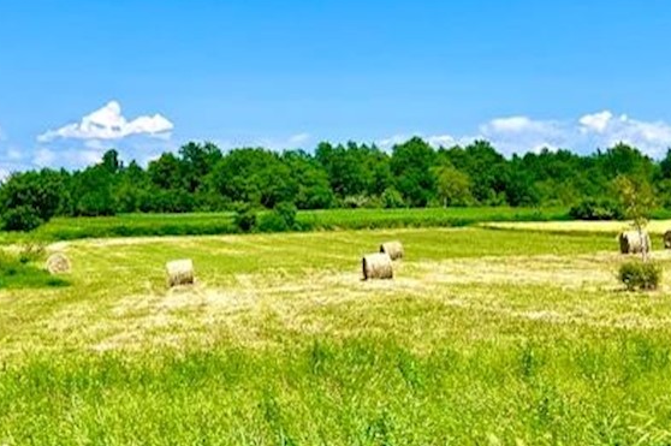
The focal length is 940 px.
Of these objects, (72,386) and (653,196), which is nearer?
(72,386)

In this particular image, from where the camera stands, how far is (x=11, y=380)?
45.8 feet

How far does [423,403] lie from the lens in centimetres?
875

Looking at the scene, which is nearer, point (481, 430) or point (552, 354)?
point (481, 430)

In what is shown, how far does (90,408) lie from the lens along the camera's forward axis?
1000 cm

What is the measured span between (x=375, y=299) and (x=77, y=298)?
12.4m

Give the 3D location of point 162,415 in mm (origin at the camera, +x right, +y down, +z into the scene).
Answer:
(-1690, 1874, 9241)

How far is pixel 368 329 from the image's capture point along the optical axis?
22.1m

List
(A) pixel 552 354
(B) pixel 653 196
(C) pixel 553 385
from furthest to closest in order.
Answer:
(B) pixel 653 196
(A) pixel 552 354
(C) pixel 553 385

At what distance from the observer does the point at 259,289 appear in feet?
124

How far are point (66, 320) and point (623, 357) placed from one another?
60.8ft

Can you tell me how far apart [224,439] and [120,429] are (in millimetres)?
1708

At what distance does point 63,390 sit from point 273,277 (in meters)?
31.4

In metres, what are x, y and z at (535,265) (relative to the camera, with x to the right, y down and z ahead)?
(10.03, 2.09, 47.87)

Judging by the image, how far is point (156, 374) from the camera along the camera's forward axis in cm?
1459

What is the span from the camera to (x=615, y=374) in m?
13.0

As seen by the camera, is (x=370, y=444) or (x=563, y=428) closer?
(x=370, y=444)

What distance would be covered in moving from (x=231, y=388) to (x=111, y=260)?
177ft

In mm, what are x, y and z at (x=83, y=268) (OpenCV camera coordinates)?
(-15460, 2799, 57262)

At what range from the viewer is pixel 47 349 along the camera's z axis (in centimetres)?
2075

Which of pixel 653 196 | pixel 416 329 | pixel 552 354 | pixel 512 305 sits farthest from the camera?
pixel 653 196

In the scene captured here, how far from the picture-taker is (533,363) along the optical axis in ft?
45.3

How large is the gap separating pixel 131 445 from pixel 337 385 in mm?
6335
